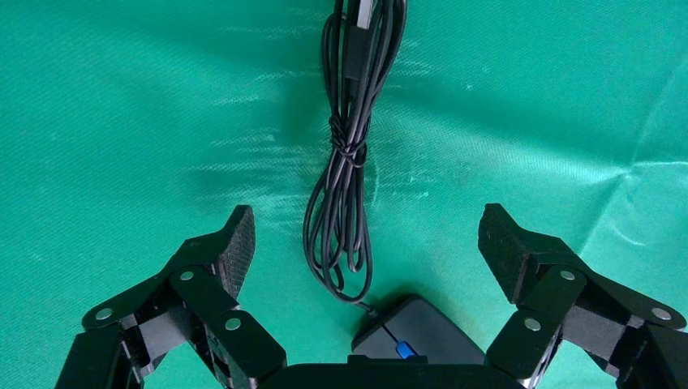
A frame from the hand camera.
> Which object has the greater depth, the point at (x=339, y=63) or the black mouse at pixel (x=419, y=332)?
The black mouse at pixel (x=419, y=332)
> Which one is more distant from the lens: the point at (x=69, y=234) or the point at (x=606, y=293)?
The point at (x=69, y=234)
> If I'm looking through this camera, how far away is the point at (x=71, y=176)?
Approx. 13.9 cm
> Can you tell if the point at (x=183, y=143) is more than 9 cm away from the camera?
Yep
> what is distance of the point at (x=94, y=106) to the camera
Approx. 13.2 cm
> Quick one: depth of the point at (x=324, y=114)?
Approx. 15.3 cm
